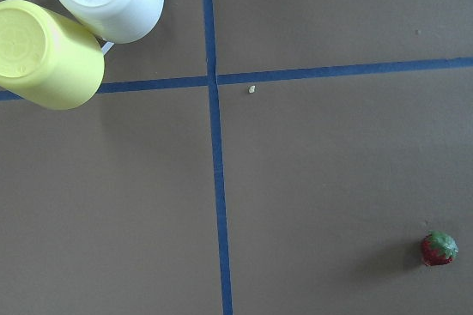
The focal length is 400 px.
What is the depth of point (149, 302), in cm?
41.9
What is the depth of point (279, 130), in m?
0.404
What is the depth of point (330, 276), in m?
0.411
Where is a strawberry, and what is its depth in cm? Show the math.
Location: (439, 247)
Edges: (438, 231), (441, 264)
Size in the image = √((441 - 438)² + (264 - 231)²) = 33 px
Real size ≈ 3.1 cm
Depth = focal length × real size / size in the image = 400 × 3.1 / 33 = 37.6 cm
